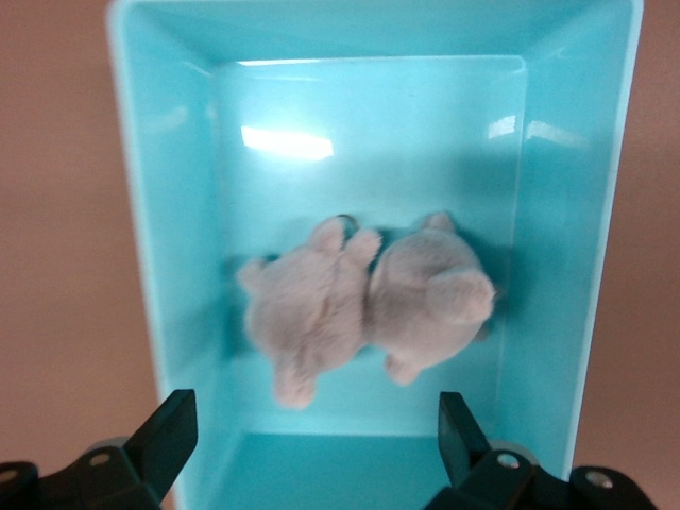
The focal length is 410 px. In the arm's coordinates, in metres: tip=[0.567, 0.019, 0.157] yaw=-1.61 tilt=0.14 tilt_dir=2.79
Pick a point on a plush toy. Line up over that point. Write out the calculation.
Plush toy: pixel (361, 302)
Where the gripper would land: (333, 325)
Gap right in the picture ≈ 0.018 m
Gap up in the picture ≈ 0.012 m
Picture right, in the arm's axes = (cos(yaw), sin(yaw)) = (cos(-1.61), sin(-1.61)) = (-0.039, -0.999)
Picture up, in the arm's axes = (-sin(yaw), cos(yaw)) = (0.999, -0.039)
Move = gap right × picture right + gap up × picture up = 0.018 × (-0.039, -0.999) + 0.012 × (0.999, -0.039) = (0.011, -0.018) m
Goal = tip + move = (0.567, 0.019) + (0.011, -0.018) = (0.578, 0.001) m
Distance to move = √(0.011² + (-0.018)²) = 0.021 m
Lined up before the move (within 0.02 m)? 0.021 ≥ 0.02, so no
